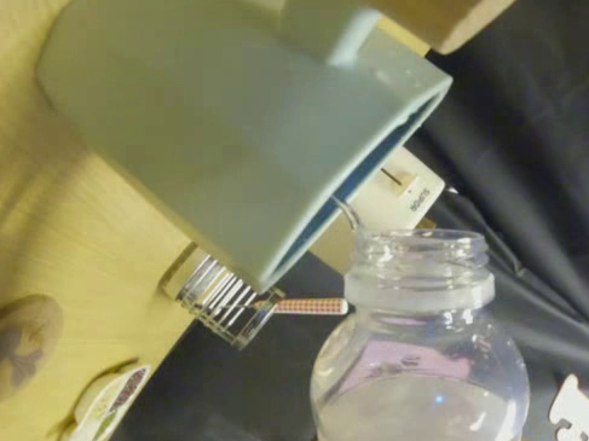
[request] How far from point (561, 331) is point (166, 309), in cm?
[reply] Roughly 124.8 centimetres
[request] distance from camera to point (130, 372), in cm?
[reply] Roughly 37.7 centimetres
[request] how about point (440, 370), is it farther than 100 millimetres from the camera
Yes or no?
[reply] No
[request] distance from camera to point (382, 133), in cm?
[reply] Roughly 6.9 centimetres
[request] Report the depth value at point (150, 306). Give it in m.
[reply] Roughly 0.375 metres
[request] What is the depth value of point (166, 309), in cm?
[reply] Roughly 42.5 centimetres
